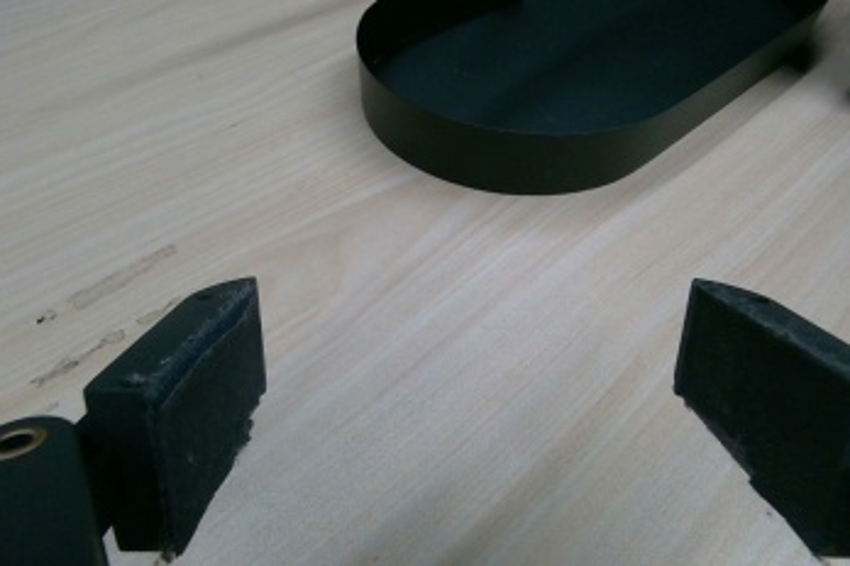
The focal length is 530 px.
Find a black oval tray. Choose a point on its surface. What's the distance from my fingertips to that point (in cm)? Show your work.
Where the fingertips would meet: at (473, 303), depth ≈ 11.2 cm
Black oval tray: at (538, 81), depth ≈ 26.8 cm
Forward = object depth - fingertip depth = 26.8 - 11.2 = 15.6 cm
Right of the fingertips ≈ 4.8 cm
Down from the fingertips ≈ -10.3 cm
Straight-line distance = √(forward² + right² + down²) = √(15.6² + 4.8² + (-10.3)²) = 19.3 cm
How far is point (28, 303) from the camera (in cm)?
18.1
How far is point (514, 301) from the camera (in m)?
0.182
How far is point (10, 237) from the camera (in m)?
0.201
